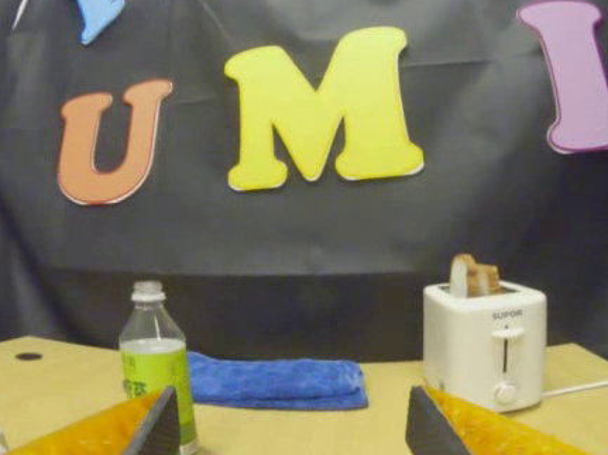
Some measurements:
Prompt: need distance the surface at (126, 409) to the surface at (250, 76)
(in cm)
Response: About 84.0 centimeters, straight-line.

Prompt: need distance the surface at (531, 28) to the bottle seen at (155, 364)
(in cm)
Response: About 78.8 centimeters, straight-line.

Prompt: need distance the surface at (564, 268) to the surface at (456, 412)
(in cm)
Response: About 62.9 centimeters, straight-line.

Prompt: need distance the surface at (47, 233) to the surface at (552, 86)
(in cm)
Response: About 115.6 centimeters, straight-line.

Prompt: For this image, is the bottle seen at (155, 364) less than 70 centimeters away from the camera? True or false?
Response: True

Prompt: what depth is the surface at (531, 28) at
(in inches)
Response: Estimated at 25.2 inches.

